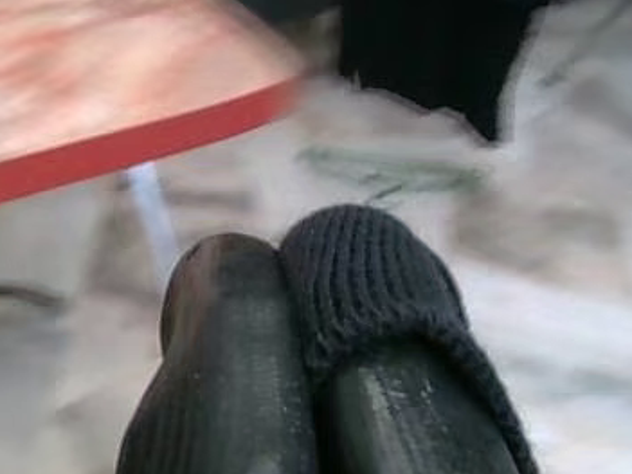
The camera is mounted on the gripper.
whats closer to the camera point (155,123) or point (433,384) point (433,384)
Judging from the image, how far is point (418,361) from point (155,123), in m? 0.243
Compute the depth of point (285,280) in camera coordinates. Use m. 0.080
What is the depth value of point (69,42), in m? 0.347
I want to know how far point (69,42) is from point (202,74). Use m. 0.080
